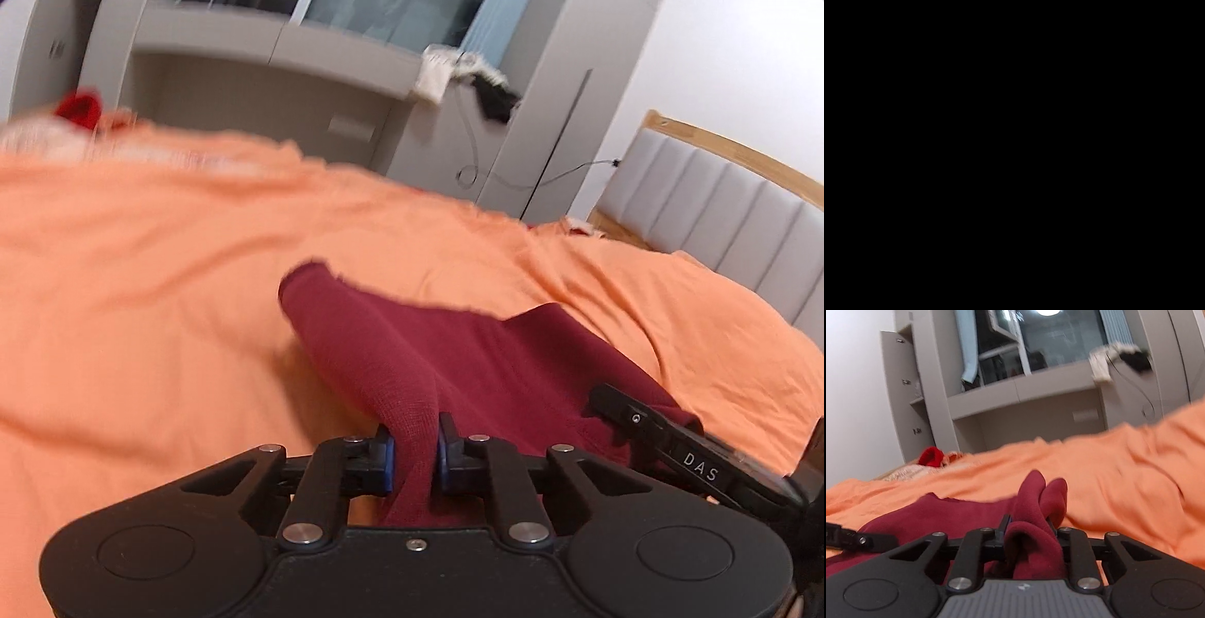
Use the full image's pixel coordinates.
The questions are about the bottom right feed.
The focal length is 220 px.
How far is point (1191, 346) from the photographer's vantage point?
1.139 meters

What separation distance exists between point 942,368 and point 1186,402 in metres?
2.218

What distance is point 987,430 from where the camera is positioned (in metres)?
2.494

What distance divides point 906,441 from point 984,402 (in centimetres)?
96.0

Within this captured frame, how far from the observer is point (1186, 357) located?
1.191 metres

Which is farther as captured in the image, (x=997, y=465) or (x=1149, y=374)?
(x=1149, y=374)

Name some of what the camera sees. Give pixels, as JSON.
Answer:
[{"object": "dark window", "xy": [1052, 336]}]

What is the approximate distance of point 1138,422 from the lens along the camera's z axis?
4.886 feet

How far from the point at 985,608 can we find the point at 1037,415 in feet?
7.588

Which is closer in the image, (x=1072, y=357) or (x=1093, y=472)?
(x=1093, y=472)

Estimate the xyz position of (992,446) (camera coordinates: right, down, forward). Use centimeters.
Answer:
(-26.4, -20.7, 253.2)

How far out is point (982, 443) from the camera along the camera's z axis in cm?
248.3

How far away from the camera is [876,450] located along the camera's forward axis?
1.772m

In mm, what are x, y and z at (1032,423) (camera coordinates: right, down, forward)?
(182, -432, 2324)

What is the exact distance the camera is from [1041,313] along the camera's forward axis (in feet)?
7.255

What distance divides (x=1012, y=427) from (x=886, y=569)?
2.384m

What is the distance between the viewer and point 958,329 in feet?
7.134

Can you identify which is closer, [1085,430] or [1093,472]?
[1093,472]
